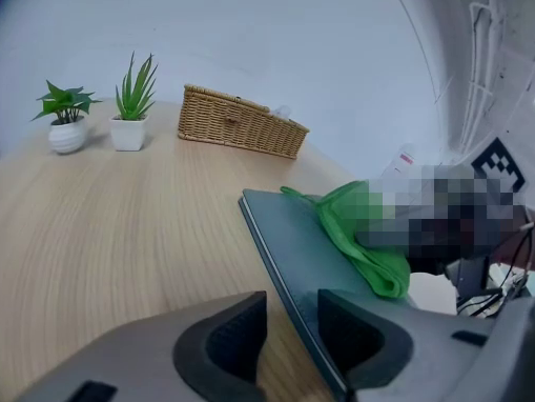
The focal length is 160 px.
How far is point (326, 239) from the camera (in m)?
0.183
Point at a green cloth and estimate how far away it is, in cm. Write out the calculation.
Location: (349, 205)
Opposite edges: (337, 246), (383, 204)
Span in the image = √((383 − 337)² + (246 − 204)²) = 62 px
True span ≈ 6.9 cm
Depth = focal length × true span ÷ span in the image = 160 × 6.9 ÷ 62 = 17.8 cm
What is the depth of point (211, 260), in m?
0.117
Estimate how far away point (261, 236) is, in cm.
14.7
